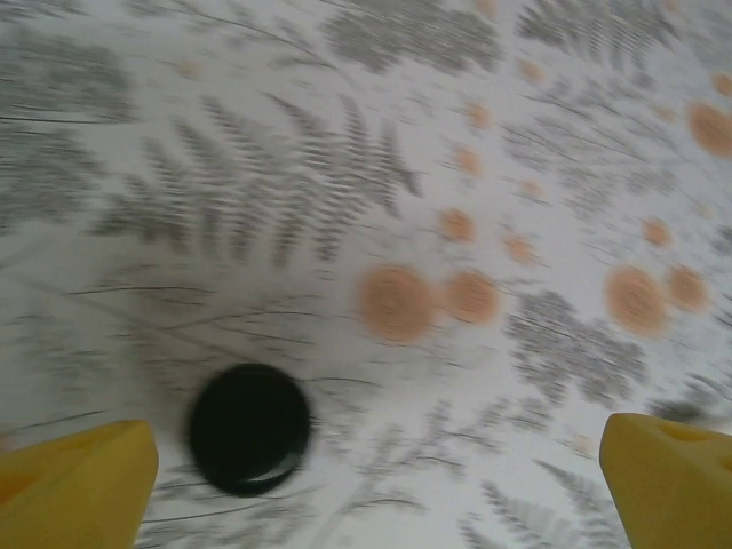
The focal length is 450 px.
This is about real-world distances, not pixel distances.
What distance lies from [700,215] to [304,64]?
0.896 feet

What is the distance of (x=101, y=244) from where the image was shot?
0.190 metres

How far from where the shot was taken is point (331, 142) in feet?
0.777

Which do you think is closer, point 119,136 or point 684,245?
point 119,136

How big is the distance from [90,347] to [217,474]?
0.074 meters

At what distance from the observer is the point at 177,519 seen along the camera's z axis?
166mm

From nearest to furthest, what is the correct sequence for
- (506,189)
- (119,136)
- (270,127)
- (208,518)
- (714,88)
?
(208,518) < (119,136) < (270,127) < (506,189) < (714,88)

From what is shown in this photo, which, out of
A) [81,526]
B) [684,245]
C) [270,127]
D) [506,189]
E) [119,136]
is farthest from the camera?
[684,245]

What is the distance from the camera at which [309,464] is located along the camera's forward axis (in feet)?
0.605

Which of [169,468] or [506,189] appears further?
[506,189]

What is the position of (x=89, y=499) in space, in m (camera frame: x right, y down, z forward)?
(-0.049, 0.039, 0.077)

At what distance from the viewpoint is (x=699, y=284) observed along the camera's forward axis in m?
0.275

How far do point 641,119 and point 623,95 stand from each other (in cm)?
2.1

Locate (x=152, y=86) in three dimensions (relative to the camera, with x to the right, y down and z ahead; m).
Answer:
(-0.108, -0.094, 0.220)

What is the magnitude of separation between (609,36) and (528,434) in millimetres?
300

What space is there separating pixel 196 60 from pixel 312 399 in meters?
0.184

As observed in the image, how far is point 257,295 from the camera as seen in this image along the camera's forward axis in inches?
7.92

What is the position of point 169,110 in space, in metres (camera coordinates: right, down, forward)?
(-0.099, -0.081, 0.219)

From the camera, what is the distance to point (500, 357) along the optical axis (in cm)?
22.3

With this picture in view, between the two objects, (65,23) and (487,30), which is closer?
(65,23)

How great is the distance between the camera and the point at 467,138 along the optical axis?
0.263 m

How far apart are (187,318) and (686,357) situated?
0.886ft

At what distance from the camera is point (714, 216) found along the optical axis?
0.298 meters
